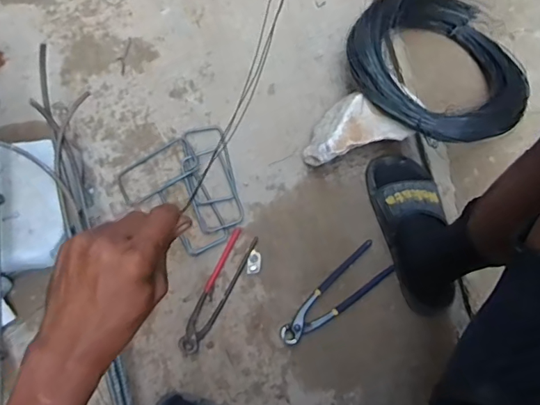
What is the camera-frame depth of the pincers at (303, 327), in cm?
74.8
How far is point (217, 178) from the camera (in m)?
0.80
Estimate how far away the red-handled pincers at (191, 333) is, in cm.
75.6
